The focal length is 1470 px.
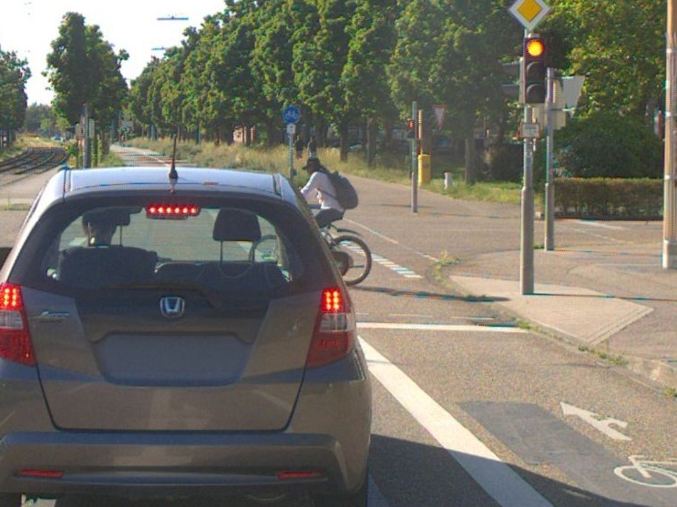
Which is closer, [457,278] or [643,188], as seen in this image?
[457,278]

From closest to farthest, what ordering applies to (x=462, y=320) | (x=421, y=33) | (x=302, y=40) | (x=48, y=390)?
(x=48, y=390) < (x=462, y=320) < (x=421, y=33) < (x=302, y=40)

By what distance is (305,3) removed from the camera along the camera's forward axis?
78596 mm

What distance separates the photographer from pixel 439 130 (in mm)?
55393

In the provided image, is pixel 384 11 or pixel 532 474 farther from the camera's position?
pixel 384 11

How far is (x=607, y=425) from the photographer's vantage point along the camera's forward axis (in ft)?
31.0

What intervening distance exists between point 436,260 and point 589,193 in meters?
20.3

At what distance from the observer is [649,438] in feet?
29.9

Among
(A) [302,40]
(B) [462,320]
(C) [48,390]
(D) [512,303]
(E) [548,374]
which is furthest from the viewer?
(A) [302,40]

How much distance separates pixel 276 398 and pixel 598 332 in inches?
378

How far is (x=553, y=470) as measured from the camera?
25.9 feet

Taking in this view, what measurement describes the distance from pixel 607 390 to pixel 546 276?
10.7 meters

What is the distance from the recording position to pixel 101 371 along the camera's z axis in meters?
5.67

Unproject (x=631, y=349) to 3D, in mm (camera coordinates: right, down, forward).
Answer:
(2511, 781, 12981)

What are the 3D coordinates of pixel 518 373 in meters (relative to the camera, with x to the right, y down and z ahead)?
(1.40, 0.90, 11.82)

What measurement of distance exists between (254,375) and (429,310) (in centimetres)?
1142

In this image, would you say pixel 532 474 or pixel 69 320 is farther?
pixel 532 474

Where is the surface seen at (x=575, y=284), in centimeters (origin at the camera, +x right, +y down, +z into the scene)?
(317, 39, 2018)

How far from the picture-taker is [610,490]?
297 inches

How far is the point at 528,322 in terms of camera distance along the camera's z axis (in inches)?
633

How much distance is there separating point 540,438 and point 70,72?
1907 inches

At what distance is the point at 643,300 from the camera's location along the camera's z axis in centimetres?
1796

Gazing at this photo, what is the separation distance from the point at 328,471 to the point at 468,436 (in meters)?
3.22
